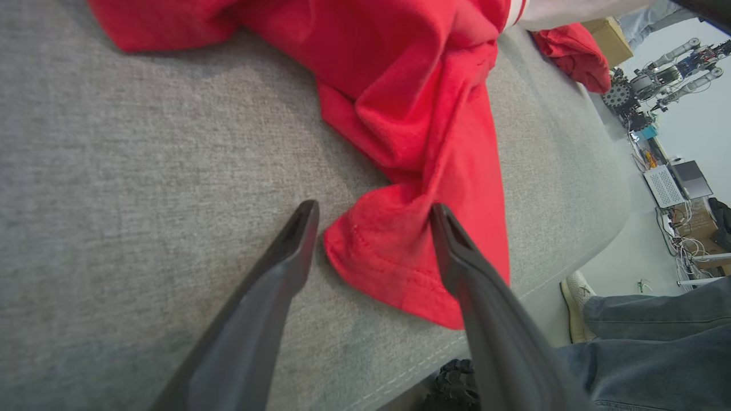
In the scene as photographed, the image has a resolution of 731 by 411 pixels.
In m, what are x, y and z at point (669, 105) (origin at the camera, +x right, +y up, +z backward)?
(2.875, 0.863, -2.428)

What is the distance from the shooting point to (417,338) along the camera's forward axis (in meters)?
0.12

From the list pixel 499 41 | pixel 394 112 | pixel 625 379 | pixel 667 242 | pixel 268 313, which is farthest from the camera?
pixel 667 242

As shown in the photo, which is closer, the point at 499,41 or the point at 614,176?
the point at 499,41

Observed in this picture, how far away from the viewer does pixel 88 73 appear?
0.08m

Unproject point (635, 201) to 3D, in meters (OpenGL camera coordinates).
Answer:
(1.919, -0.025, -1.867)

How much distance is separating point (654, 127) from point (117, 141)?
3979 millimetres

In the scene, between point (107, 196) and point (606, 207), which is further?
point (606, 207)

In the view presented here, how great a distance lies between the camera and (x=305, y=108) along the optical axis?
11.6cm

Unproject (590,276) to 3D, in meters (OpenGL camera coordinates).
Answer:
(0.861, -0.299, -1.020)

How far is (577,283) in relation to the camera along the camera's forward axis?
2.651ft

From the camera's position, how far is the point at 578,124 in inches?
13.12

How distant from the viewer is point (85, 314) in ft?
0.22

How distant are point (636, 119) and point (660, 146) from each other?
0.48 meters

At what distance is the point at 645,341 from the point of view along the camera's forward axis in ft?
1.73

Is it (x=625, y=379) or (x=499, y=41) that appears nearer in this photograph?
(x=499, y=41)

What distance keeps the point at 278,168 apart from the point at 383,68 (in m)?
0.06

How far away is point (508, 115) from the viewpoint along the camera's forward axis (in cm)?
22.4

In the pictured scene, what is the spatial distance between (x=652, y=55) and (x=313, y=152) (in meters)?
3.73

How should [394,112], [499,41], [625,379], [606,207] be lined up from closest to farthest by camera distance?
[394,112] < [499,41] < [606,207] < [625,379]

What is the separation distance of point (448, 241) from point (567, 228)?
0.719 feet

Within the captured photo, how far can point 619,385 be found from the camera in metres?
0.50

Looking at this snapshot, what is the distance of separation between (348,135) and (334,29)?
40mm
